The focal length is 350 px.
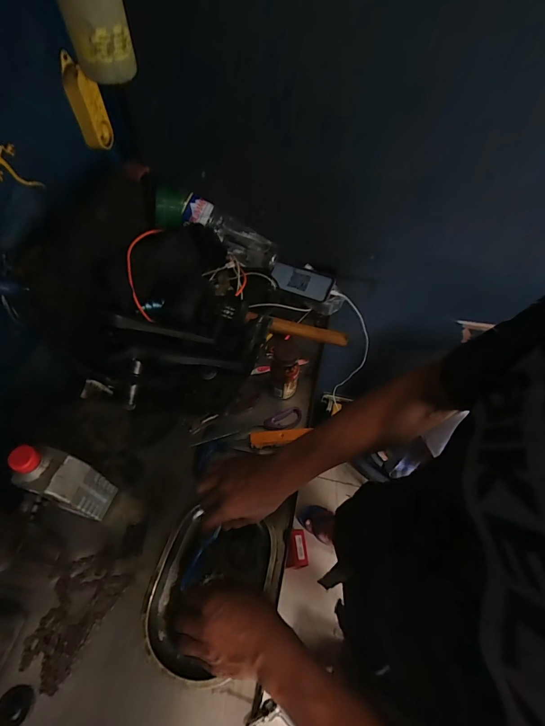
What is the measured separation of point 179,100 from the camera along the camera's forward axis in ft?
1.874

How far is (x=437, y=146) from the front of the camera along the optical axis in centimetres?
55.4

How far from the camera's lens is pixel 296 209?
0.719 meters

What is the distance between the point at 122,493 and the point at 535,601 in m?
0.552

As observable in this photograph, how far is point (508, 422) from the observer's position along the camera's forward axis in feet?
0.849

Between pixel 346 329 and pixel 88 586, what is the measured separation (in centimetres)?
74.6

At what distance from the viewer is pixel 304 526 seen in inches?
50.50

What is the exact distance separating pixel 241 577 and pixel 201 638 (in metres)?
0.114

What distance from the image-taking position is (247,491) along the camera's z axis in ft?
1.516

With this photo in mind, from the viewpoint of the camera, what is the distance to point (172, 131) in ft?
2.109

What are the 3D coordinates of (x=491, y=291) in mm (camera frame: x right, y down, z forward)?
(532, -175, 859)

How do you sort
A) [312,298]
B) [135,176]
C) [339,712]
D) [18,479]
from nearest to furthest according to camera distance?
[339,712] → [18,479] → [135,176] → [312,298]

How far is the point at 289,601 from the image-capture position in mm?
1181

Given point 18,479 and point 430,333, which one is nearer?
point 18,479

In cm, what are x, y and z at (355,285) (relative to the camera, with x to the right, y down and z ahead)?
(19.6, -18.5, 83.8)

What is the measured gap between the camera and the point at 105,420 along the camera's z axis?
59.7 centimetres

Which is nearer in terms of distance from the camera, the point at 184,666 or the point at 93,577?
the point at 184,666

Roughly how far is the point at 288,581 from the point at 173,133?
4.287 ft

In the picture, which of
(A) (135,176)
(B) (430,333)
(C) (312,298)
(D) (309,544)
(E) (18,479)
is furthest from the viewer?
(D) (309,544)

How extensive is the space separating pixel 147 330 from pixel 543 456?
1.776ft

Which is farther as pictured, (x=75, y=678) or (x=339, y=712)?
(x=75, y=678)

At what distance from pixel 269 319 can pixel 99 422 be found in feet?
1.096

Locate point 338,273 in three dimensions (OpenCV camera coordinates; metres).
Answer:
(0.151, -0.206, 0.812)
